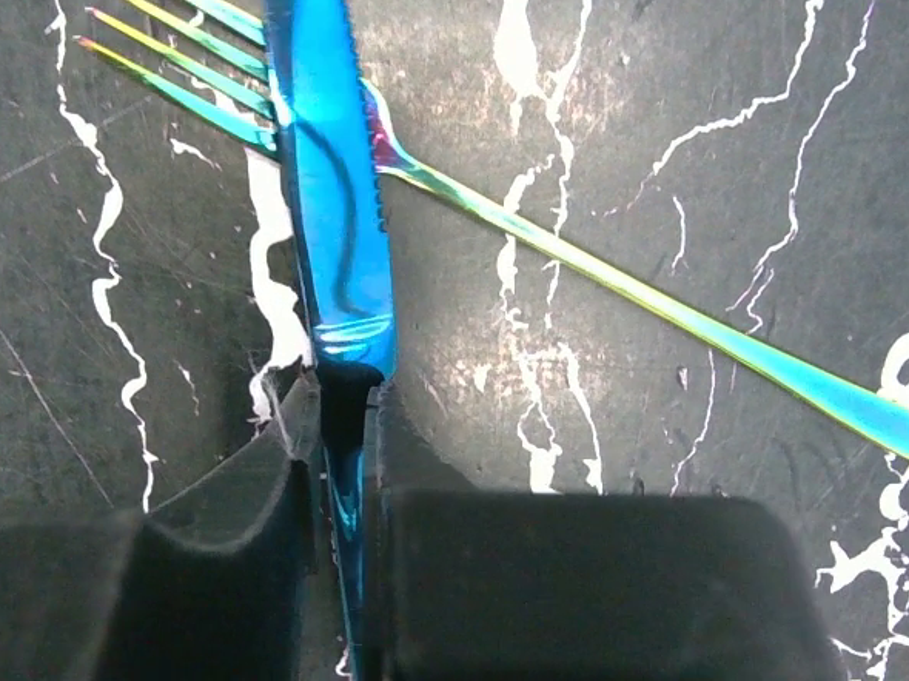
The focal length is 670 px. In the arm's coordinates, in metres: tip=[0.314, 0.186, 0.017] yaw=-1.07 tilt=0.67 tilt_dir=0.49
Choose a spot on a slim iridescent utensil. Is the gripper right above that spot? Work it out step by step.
Slim iridescent utensil: pixel (886, 422)
Going straight down, the gripper lands at: (347, 389)
Error right in the picture ≈ 0.132 m
Error up in the picture ≈ -0.012 m
Picture right, in the arm's axes = (cos(yaw), sin(yaw)) = (cos(-1.07), sin(-1.07)) = (0.480, -0.877)
Picture up, in the arm's axes = (-sin(yaw), cos(yaw)) = (0.877, 0.480)
Move = error right × picture right + error up × picture up = 0.132 × (0.480, -0.877) + (-0.012) × (0.877, 0.480) = (0.053, -0.122) m
Goal = tip + move = (0.314, 0.186) + (0.053, -0.122) = (0.367, 0.064) m
Length of the move = √(0.053² + (-0.122)²) = 0.133 m
Lined up (within 0.02 m)? 0.133 ≥ 0.02, so no
